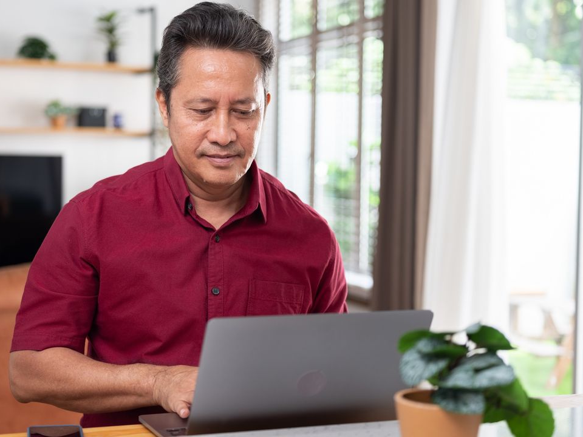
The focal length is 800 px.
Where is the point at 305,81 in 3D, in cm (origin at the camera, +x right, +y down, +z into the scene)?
(9, -93, 545)

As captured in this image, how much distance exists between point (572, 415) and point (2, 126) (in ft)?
17.1

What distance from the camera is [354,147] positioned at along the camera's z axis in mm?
4818

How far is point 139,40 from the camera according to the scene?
5.98m

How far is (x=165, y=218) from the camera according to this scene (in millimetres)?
1463

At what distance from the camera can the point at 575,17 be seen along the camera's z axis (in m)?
3.26

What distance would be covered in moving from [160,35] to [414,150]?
280cm

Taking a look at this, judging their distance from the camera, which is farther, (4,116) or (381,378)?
(4,116)

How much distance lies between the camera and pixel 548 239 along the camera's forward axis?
342 cm

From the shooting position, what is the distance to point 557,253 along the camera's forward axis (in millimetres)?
3382

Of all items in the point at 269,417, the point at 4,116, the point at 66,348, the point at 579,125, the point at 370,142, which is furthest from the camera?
the point at 4,116

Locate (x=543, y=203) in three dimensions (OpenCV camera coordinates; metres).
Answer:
(1.06, -0.06, 3.42)

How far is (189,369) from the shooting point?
1232 mm

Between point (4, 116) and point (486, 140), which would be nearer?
point (486, 140)

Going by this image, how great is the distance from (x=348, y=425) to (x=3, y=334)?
53.9 inches

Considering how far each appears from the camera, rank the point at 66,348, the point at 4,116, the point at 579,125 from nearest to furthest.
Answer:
the point at 66,348 < the point at 579,125 < the point at 4,116

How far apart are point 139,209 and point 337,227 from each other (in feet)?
11.9

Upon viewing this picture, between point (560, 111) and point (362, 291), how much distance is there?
5.74 ft

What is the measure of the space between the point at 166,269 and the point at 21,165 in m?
4.40

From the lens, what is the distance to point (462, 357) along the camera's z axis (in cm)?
81

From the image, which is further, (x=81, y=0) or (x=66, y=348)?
(x=81, y=0)

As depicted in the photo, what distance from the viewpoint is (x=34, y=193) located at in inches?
217

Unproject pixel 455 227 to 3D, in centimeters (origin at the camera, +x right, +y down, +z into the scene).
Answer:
(71, 4, 352)
